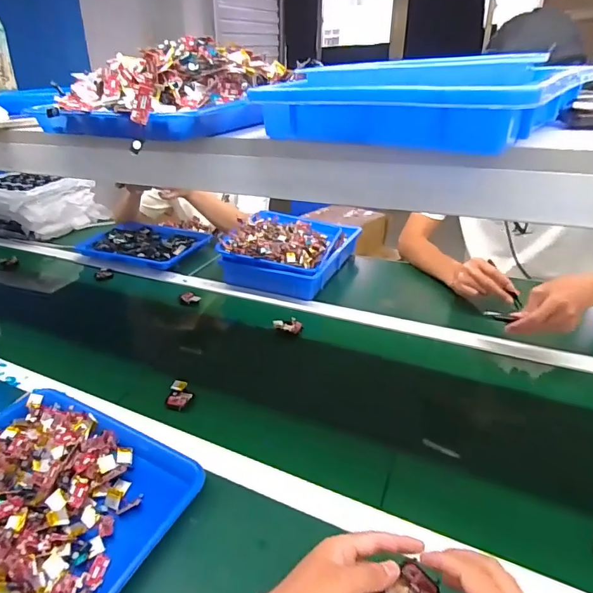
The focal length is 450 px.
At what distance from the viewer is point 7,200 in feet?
3.84

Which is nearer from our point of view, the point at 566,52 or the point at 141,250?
the point at 566,52

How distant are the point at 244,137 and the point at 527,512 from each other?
0.50 m

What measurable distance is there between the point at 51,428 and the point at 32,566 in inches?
7.68

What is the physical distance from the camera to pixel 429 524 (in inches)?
22.29

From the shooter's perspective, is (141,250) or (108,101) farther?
(141,250)

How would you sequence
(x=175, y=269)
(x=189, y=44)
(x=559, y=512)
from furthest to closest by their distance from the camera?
(x=175, y=269) → (x=559, y=512) → (x=189, y=44)

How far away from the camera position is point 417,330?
860 mm

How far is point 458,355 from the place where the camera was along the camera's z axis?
85.1 centimetres

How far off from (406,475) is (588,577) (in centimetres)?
18.2

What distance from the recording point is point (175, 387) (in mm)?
699

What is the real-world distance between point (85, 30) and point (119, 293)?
50.25 inches

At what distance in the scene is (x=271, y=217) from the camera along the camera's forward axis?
1166 mm

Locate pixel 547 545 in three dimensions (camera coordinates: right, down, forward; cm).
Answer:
(25.5, 25.7, 53.5)

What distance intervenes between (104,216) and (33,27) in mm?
773

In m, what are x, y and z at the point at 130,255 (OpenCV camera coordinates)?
(-0.419, -0.105, 1.070)

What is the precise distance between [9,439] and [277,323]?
1.575 ft

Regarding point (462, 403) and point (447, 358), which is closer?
point (447, 358)

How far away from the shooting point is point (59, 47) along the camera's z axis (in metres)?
1.60

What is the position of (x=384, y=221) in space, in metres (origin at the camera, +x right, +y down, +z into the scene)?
(0.475, -0.440, 2.635)

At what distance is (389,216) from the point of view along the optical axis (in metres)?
2.65

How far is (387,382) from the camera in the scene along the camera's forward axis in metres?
0.86

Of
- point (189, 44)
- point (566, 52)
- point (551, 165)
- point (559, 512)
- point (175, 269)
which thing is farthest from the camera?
point (175, 269)
